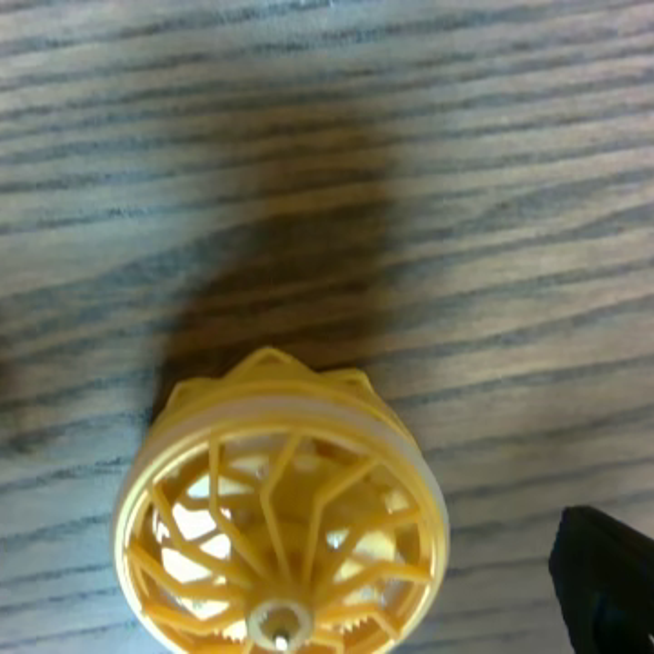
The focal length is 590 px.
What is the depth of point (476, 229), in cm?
9.7
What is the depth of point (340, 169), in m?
0.09
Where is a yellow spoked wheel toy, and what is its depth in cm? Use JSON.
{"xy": [278, 527], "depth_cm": 8.1}
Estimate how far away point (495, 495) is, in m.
0.11
